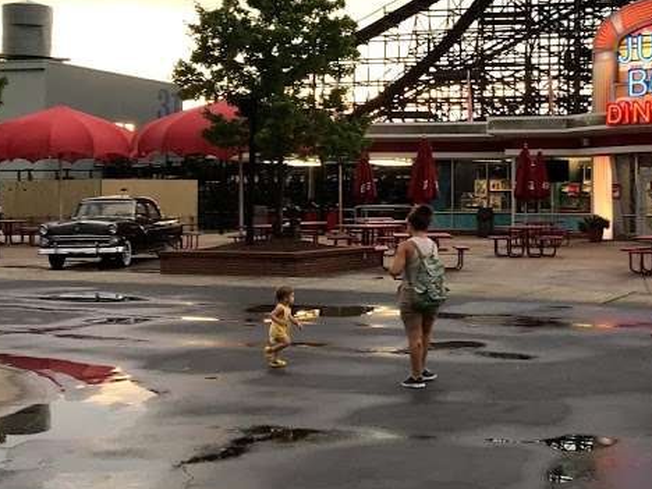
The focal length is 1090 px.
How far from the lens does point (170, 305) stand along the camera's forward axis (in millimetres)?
18460

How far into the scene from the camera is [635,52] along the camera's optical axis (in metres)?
34.1

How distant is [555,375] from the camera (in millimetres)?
11138

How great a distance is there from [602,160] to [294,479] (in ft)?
98.3

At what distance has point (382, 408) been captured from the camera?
31.5 feet

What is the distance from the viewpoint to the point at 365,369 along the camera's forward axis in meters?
11.7

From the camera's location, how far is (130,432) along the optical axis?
893 cm

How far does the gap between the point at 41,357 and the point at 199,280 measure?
1006cm

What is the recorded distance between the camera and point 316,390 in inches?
416

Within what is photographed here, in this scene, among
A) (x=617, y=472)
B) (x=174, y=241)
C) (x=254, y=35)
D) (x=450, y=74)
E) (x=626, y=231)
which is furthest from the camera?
(x=450, y=74)

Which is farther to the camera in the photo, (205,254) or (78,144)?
(78,144)

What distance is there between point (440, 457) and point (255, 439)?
60.3 inches

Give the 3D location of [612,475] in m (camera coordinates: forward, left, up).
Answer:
(7.20, -1.91, -1.55)

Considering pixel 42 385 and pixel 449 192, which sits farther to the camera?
pixel 449 192

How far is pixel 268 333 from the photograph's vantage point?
1442 centimetres

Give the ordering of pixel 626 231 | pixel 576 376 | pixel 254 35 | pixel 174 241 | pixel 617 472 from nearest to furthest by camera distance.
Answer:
pixel 617 472 < pixel 576 376 < pixel 254 35 < pixel 174 241 < pixel 626 231

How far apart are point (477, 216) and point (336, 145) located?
51.2ft

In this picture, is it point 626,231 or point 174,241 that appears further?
point 626,231

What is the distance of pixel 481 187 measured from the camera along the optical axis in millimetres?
40224

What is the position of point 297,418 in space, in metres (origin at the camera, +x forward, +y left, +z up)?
(9.28, 0.22, -1.44)

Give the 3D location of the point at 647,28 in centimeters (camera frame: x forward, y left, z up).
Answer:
(3343, -1014, 684)

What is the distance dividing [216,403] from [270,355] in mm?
2114

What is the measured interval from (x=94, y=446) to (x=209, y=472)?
1281 mm
